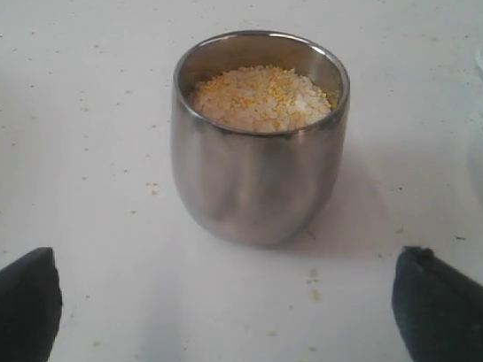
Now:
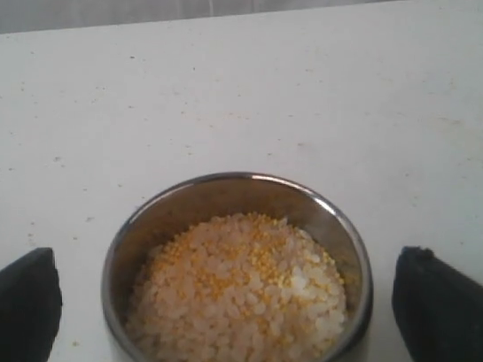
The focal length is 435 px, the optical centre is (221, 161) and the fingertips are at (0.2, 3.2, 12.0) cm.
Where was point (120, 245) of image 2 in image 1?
[181, 67]
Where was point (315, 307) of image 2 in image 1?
[310, 117]
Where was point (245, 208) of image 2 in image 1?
[264, 63]
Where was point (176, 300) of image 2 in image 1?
[217, 109]
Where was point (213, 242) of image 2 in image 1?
[241, 80]
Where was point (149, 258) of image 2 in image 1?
[195, 88]
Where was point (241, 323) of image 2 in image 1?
[261, 122]
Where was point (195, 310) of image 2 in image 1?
[230, 114]
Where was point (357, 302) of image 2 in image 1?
[338, 103]
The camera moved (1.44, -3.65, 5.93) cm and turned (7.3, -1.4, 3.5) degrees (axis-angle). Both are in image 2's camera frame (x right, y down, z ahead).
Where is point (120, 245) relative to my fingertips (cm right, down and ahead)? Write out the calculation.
In image 1: (181, 67)
Lens distortion: small
With the camera's turn undone = (181, 67) rotated by (-7.3, 1.4, -3.5) degrees = (188, 126)
Disparity in y = 126 - 245 = -119 px
Pixels from centre = 126 - 161 = -35 px
Depth = (focal length * move down - pixels from centre * move ahead) / disparity = (435 * (-3.65) - (-35) * 5.93) / (-119) = (-1587.75 - (-207.55)) / (-119) = -1380.2 / (-119) = 11.6 cm
Right of the camera = (x - centre x) * depth / focal length = (120 - 221) * 11.6 / 435 = -2.7 cm
Down from the camera = (y - centre y) * depth / focal length = (245 - 161) * 11.6 / 435 = 2.2 cm
From the fingertips = (right, down, depth) - fingertips = (-2.7, 2.2, 11.6) - (0.2, 3.2, 12.0) = (-2.9, -1.0, -0.4) cm
Between the fingers? maybe
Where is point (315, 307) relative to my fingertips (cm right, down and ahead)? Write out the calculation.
In image 1: (310, 117)
Lens distortion: small
With the camera's turn undone = (310, 117) rotated by (-7.3, 1.4, -3.5) degrees = (319, 167)
Disparity in y = 167 - 307 = -140 px
Pixels from centre = 167 - 161 = 6 px
Depth = (focal length * move down - pixels from centre * move ahead) / disparity = (435 * (-3.65) - 6 * 5.93) / (-140) = (-1587.75 - 35.58) / (-140) = -1623.33 / (-140) = 11.6 cm
Right of the camera = (x - centre x) * depth / focal length = (315 - 221) * 11.6 / 435 = 2.5 cm
Down from the camera = (y - centre y) * depth / focal length = (307 - 161) * 11.6 / 435 = 3.9 cm
From the fingertips = (right, down, depth) - fingertips = (2.5, 3.9, 11.6) - (0.2, 3.2, 12.0) = (2.3, 0.7, -0.4) cm
Between the fingers? maybe
